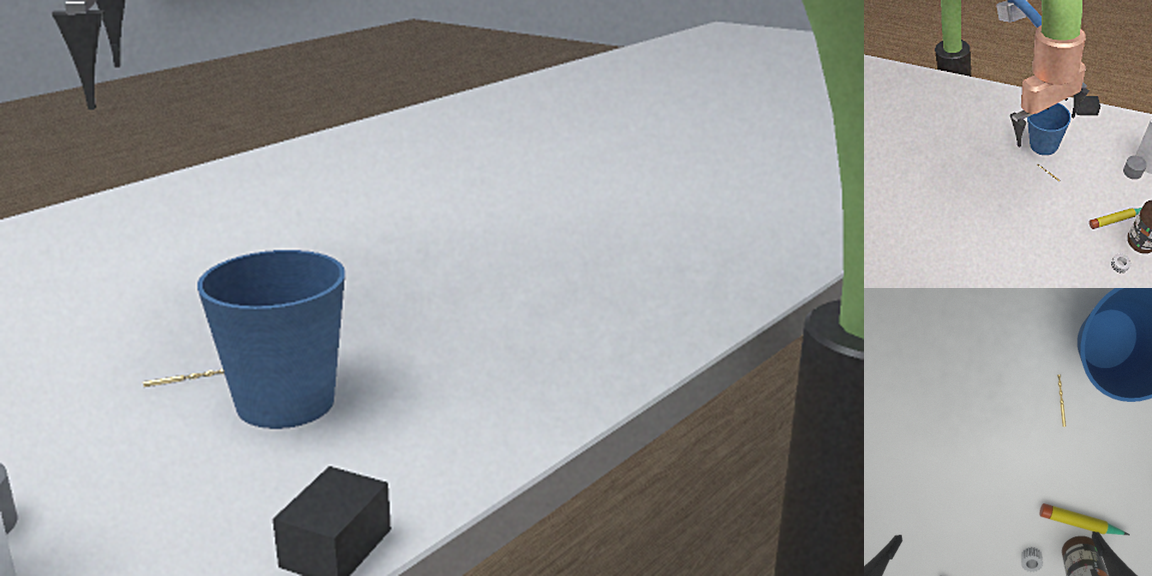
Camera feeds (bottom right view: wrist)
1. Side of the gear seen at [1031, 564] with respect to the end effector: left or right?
right
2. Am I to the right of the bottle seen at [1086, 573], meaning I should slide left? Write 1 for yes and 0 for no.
0
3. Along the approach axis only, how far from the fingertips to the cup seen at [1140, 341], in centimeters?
16.0 centimeters
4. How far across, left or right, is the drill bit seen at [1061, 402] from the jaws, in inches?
right 2.4 inches
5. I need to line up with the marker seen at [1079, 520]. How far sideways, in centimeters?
right 8.9 centimeters
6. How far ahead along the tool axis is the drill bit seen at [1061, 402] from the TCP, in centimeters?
17.3 centimeters
